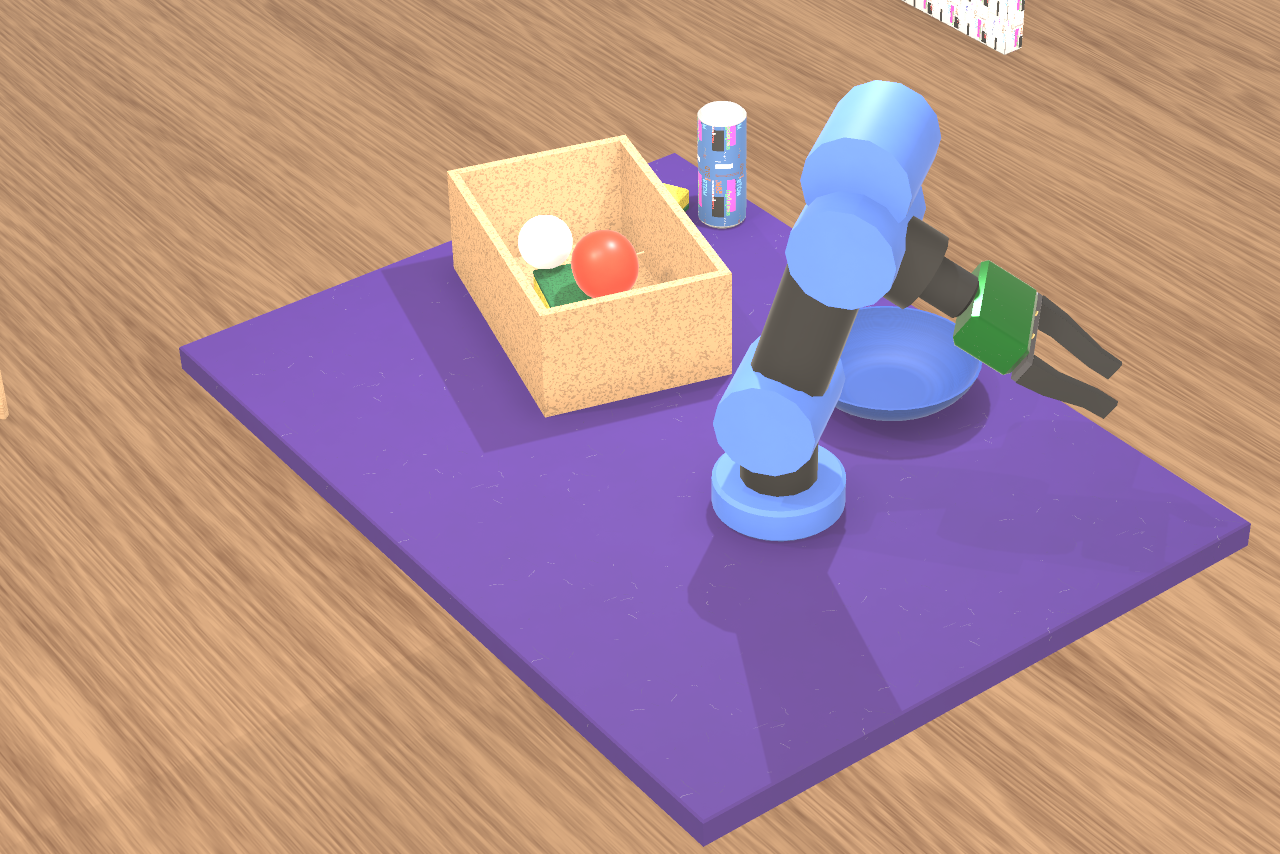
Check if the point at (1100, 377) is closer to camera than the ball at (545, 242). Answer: No.
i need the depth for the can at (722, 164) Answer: Approximately 2.84 m.
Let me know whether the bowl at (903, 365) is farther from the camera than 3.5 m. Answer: No.
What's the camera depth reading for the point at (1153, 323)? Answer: Approximately 4.29 m.
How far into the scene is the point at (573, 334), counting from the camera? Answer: Approximately 2.57 m.
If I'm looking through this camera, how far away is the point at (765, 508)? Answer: Approximately 2.43 m.
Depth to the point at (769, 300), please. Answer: Approximately 2.77 m.
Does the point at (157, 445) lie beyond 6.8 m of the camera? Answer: No.
